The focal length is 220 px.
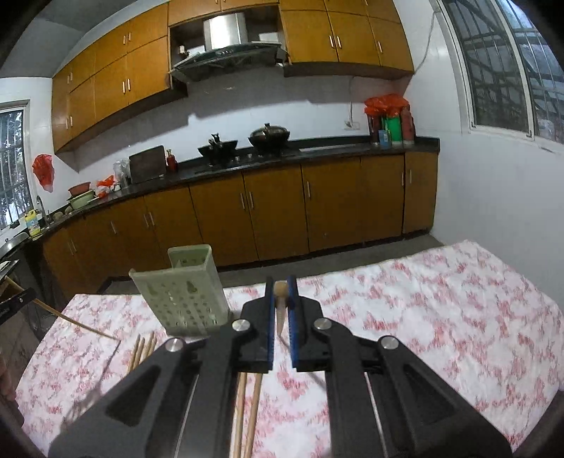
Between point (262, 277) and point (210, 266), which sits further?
point (262, 277)

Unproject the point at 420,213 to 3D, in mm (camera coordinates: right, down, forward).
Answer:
(1187, -140, 1560)

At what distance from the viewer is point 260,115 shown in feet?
5.624

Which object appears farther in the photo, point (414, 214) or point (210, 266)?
point (414, 214)

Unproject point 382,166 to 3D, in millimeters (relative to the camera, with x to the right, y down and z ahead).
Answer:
(739, -455, 1393)

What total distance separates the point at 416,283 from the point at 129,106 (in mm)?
2119

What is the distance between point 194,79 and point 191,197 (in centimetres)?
111.3

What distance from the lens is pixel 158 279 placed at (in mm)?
270

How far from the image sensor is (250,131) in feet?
5.783

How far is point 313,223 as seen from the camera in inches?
60.17

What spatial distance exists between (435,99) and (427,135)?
34.6 centimetres

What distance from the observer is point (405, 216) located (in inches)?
61.51

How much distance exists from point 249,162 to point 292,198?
377 mm

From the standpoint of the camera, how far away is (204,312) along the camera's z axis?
0.307 meters

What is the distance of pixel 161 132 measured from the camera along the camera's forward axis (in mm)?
1683

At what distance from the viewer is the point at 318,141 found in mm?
1823

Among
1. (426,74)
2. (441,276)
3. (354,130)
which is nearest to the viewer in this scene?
(441,276)

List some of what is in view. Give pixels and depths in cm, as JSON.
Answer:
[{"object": "holder", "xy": [187, 292], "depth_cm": 28.6}]
